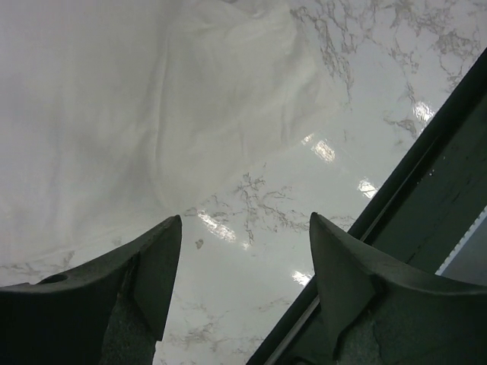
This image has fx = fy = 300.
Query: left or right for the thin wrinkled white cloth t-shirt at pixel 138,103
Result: Left
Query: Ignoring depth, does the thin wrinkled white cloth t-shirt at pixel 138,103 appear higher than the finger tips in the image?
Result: Yes
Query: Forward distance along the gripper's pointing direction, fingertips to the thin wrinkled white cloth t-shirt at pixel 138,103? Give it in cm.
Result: 13.8 cm
